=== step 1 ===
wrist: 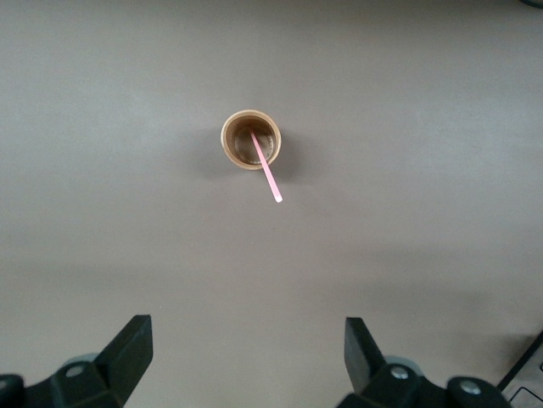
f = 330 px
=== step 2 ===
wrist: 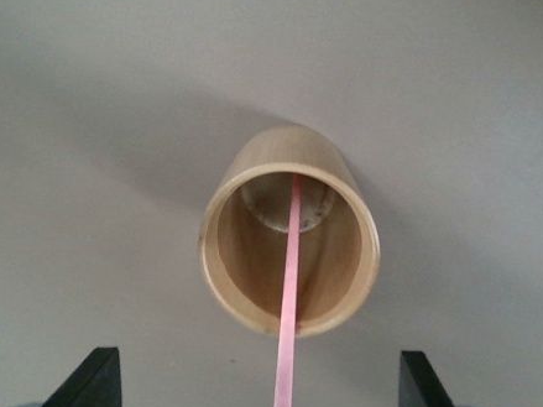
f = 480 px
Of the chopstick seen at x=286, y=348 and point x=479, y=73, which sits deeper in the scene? point x=479, y=73
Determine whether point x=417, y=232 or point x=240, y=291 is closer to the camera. point x=240, y=291
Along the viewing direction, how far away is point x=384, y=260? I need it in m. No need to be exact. 0.34 m
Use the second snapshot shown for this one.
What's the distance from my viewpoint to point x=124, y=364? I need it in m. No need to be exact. 0.38 m
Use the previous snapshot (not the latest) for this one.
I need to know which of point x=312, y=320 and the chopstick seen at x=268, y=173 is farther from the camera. point x=312, y=320
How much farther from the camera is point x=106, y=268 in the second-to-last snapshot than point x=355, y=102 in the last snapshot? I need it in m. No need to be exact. 0.29 m
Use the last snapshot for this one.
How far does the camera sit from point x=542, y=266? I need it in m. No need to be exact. 0.34 m
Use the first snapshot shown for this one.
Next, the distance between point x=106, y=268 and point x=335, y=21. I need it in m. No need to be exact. 0.59 m
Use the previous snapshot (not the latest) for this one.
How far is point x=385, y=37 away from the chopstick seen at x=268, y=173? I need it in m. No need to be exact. 0.32 m
